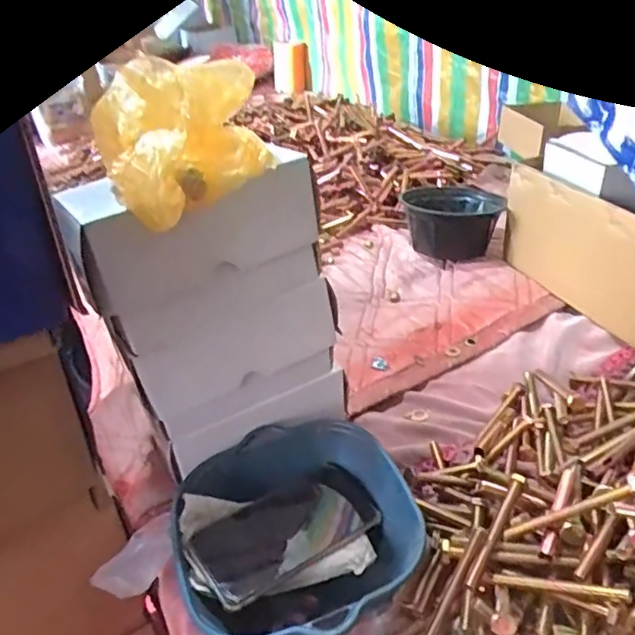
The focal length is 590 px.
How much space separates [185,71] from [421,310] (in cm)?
49.2

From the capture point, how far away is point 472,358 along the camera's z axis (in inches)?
28.83

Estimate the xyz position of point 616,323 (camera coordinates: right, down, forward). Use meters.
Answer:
(0.364, 0.008, 0.721)

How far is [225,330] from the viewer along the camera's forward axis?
1.570ft

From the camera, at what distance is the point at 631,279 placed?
67.6cm

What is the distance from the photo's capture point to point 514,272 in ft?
2.848

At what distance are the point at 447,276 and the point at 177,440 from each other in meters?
0.506

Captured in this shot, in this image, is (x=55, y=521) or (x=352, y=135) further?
(x=352, y=135)

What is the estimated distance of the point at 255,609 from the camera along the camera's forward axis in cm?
46.0

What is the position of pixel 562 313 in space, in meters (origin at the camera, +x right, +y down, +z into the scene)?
(0.328, -0.006, 0.791)

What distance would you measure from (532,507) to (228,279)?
0.308 meters

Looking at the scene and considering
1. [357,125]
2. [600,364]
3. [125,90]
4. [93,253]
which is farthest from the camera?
[357,125]

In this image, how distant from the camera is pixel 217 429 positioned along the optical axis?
52.1cm

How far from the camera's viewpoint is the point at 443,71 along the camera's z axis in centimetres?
137.2

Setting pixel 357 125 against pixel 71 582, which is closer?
pixel 71 582

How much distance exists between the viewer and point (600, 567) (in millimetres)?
424

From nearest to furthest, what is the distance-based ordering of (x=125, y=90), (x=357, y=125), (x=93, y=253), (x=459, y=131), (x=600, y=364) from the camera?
1. (x=93, y=253)
2. (x=125, y=90)
3. (x=600, y=364)
4. (x=357, y=125)
5. (x=459, y=131)

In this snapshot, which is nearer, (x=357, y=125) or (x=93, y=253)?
(x=93, y=253)

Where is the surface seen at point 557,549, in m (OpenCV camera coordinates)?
(0.182, 0.175, 0.447)

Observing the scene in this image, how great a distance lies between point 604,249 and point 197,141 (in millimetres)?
519

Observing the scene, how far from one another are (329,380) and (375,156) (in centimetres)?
63.9

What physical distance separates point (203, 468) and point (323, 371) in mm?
141

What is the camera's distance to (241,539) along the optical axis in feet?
2.127
